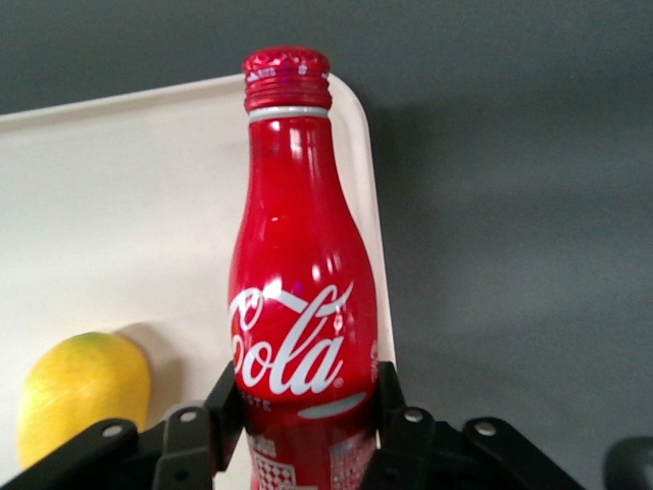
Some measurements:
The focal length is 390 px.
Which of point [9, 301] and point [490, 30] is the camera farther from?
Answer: Point [9, 301].
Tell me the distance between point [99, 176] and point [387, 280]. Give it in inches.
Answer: 6.5 inches.
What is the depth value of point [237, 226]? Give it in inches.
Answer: 8.2 inches.
